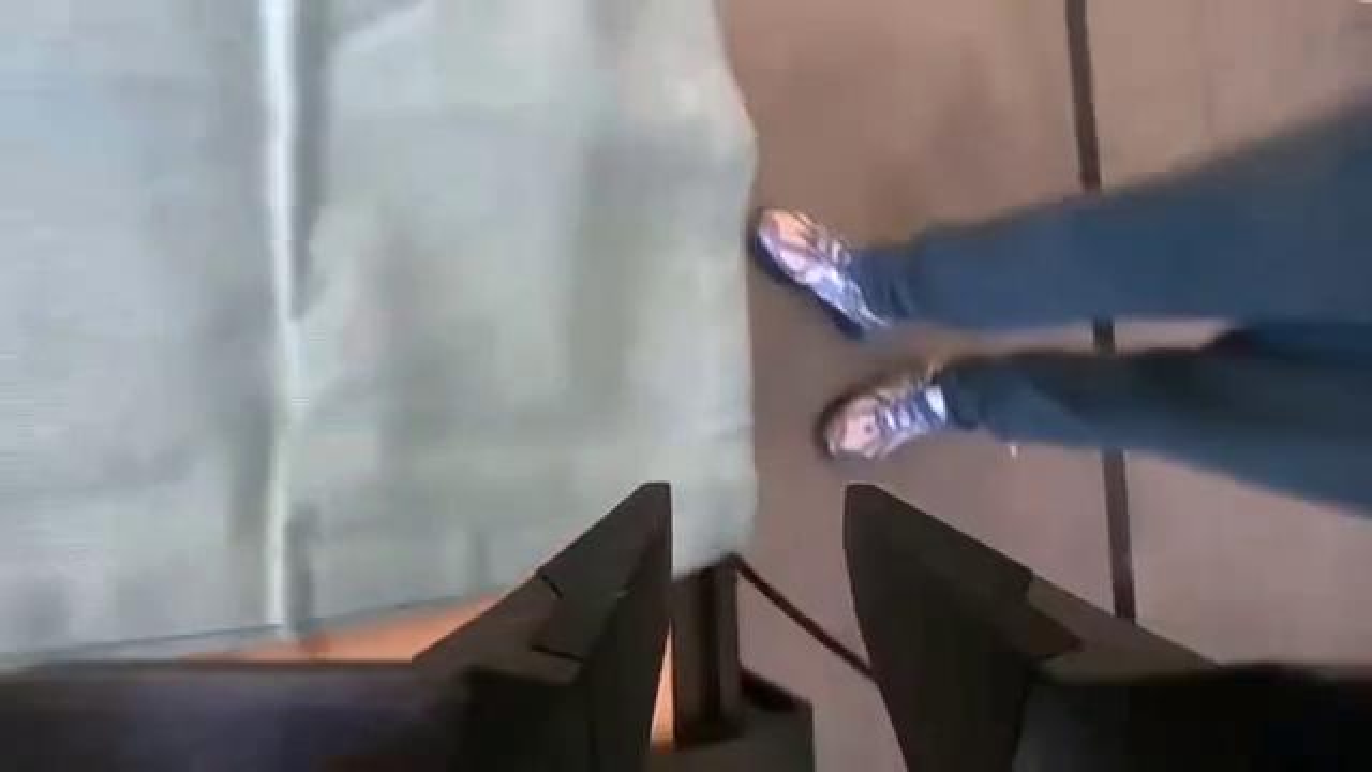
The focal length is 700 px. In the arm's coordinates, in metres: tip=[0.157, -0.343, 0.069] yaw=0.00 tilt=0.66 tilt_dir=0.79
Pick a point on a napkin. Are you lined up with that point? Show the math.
Napkin: pixel (367, 303)
Where the gripper would land, going straight down: (600, 497)
Error right in the image: about -0.053 m
Error up in the image: about 0.043 m
Image right, in the arm's axes = (cos(yaw), sin(yaw)) = (cos(0.00), sin(0.00)) = (1.000, 0.000)
Image up, in the arm's axes = (-sin(yaw), cos(yaw)) = (0.000, 1.000)
Move = error right * image right + error up * image up = -0.053 * (1.000, 0.000) + 0.043 * (0.000, 1.000) = (-0.053, 0.043) m
Target = tip + move = (0.157, -0.343) + (-0.053, 0.043) = (0.104, -0.300) m
Length of the move = sqrt((-0.053)^2 + 0.043^2) = 0.068 m
Lined up (within 0.02 m)? 0.068 >= 0.02, so no
